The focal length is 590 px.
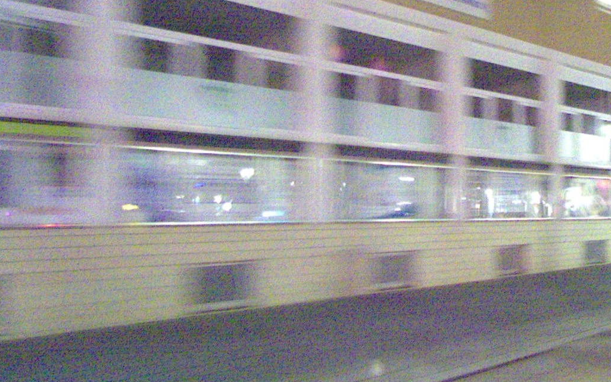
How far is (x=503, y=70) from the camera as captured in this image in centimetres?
1224

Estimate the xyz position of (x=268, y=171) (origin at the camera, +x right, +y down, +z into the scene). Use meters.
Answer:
(-0.48, -0.26, 8.29)

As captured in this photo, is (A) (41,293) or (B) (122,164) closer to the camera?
(A) (41,293)

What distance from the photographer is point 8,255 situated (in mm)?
6733

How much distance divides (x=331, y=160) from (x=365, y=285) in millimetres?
1956

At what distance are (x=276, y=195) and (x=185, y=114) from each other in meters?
1.66

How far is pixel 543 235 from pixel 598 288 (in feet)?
8.21

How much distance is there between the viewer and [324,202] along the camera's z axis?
8.82m

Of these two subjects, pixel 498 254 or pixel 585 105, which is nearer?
pixel 498 254

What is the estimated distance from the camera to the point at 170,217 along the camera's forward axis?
780 cm

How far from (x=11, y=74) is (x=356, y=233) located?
488 centimetres

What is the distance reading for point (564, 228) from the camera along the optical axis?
11873mm

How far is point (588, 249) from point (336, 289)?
673 centimetres

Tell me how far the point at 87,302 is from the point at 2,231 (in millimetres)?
1145

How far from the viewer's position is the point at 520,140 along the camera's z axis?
11424 mm

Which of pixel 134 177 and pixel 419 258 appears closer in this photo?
pixel 134 177

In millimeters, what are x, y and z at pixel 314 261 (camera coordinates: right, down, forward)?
(145, 992, 8688)

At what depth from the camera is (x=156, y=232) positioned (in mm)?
7553

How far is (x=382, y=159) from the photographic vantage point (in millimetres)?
9299

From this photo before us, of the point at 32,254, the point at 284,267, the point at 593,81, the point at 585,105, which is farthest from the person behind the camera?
the point at 585,105

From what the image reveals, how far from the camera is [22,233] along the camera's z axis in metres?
6.82

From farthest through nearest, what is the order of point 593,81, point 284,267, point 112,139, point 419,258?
point 593,81 → point 419,258 → point 284,267 → point 112,139

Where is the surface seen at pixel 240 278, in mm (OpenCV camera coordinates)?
(-836, 1120, 8045)
